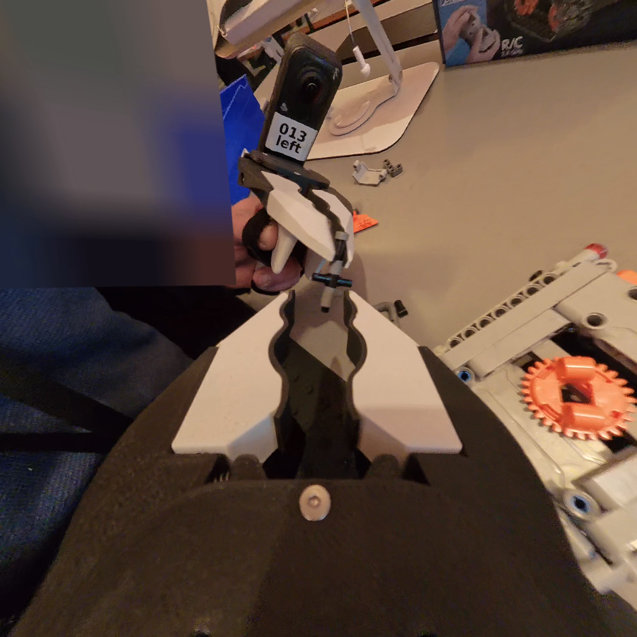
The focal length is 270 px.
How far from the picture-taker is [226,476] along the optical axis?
6.4 cm

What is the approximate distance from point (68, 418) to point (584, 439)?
0.289m

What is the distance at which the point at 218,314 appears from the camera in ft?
1.256

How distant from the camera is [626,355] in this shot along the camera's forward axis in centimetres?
9.1

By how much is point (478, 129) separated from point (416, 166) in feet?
0.229

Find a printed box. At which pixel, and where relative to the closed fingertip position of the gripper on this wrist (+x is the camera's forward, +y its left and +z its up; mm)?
(517, 31), offset (141, -217, 300)

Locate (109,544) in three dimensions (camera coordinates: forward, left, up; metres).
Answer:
(0.047, 0.037, -0.040)

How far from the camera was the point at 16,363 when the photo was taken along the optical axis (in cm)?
18.9

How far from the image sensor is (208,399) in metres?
0.073

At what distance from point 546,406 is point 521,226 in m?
0.197

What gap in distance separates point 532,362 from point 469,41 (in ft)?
1.404

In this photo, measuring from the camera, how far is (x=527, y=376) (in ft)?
0.342

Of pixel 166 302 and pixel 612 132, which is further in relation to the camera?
pixel 166 302

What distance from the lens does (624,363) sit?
0.094m

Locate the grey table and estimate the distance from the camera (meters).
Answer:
(500,172), 0.263 meters

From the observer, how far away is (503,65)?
1.049 feet

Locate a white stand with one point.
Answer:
(375, 113)

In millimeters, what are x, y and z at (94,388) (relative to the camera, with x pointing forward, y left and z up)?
(230, 193, -60)

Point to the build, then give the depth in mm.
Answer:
(517, 330), 111 mm

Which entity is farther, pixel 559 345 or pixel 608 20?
pixel 608 20

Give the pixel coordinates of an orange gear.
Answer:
(579, 399)
